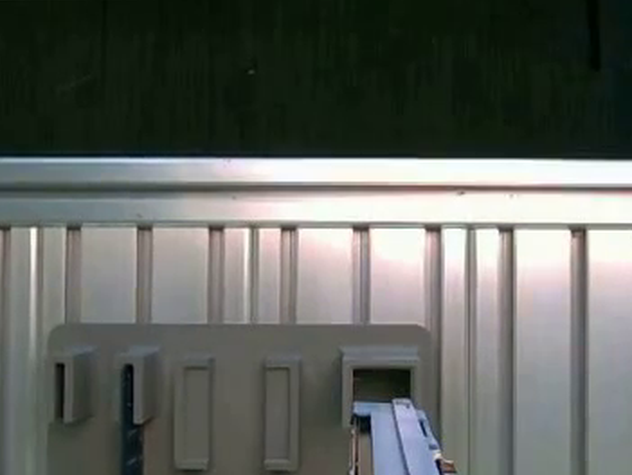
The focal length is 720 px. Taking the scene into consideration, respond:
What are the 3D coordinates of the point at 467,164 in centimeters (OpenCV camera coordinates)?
(8.3, -4.0, 38.8)

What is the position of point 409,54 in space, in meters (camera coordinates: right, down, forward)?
(0.158, -0.305, 1.201)

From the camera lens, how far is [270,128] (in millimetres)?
1210

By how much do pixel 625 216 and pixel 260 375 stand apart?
0.22m

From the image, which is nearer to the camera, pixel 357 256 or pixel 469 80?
pixel 357 256

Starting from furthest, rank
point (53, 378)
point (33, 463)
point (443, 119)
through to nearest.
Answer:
point (443, 119)
point (33, 463)
point (53, 378)

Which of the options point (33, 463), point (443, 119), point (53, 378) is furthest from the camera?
point (443, 119)

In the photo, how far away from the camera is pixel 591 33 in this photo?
3.876 feet

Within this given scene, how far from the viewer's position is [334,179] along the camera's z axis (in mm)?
392

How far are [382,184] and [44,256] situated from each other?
190 mm

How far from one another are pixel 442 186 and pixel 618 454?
0.18 metres

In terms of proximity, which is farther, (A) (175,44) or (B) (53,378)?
(A) (175,44)

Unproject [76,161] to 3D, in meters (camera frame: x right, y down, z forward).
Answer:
(-0.131, -0.042, 0.402)

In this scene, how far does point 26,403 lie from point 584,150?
39.84 inches

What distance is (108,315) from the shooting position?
39.5 centimetres

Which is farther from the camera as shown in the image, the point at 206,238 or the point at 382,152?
the point at 382,152

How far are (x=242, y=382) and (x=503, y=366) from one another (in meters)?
0.14

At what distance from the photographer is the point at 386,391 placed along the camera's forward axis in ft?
1.22

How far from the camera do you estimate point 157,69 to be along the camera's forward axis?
1231 mm

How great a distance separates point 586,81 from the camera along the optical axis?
3.861ft

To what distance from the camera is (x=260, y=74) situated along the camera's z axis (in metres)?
1.22

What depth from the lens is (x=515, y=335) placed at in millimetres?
382

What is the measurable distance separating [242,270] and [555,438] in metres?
0.19
